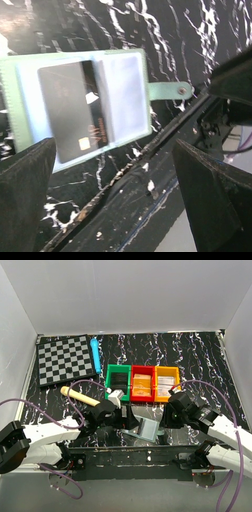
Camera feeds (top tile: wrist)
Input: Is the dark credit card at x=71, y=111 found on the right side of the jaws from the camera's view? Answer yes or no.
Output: no
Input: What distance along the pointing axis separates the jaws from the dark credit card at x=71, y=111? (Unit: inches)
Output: around 2.0 in
